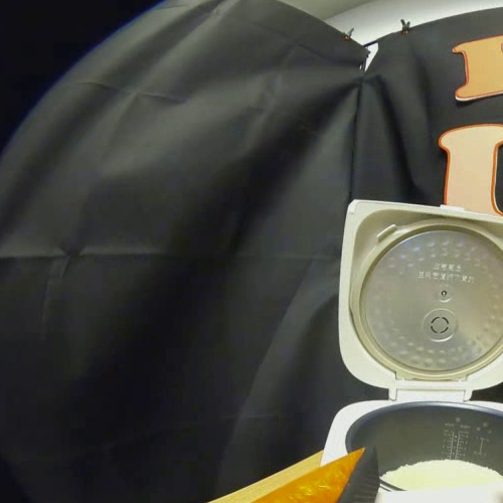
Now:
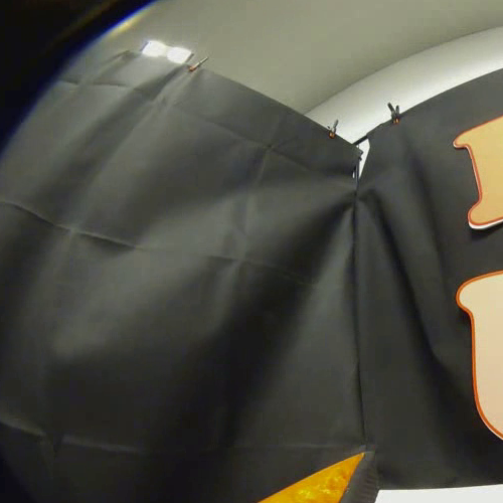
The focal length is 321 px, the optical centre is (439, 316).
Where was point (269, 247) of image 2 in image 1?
[291, 106]
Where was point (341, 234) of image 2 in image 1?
[347, 105]
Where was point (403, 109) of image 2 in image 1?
[413, 24]
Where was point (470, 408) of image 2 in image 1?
hidden
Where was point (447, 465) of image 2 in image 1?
hidden
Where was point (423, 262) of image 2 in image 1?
[413, 122]
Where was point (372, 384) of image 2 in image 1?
hidden
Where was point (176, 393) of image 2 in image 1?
[205, 200]
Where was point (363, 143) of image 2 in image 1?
[373, 45]
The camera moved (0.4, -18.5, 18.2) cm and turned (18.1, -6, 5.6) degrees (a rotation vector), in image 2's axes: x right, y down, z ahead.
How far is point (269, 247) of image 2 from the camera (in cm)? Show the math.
Match in image 1: (291, 106)
Lens distortion: too large to triangulate
Depth by eye ≈ 58.3 cm
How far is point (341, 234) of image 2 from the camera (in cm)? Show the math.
Match in image 1: (347, 105)
Lens distortion: too large to triangulate
Depth by eye ≈ 77.6 cm
